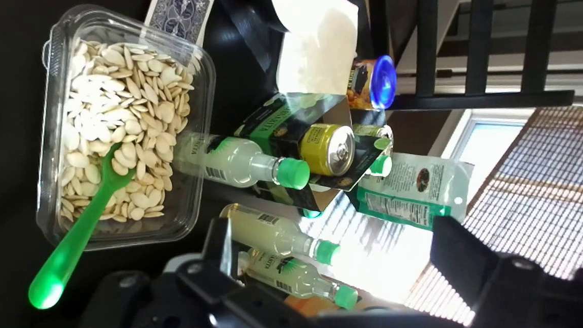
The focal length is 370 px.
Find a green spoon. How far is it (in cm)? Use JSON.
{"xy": [45, 290], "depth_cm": 24.9}
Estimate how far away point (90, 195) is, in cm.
31.6
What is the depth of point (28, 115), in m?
0.308
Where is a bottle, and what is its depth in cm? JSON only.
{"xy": [265, 231], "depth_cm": 43.8}
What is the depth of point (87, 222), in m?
0.289
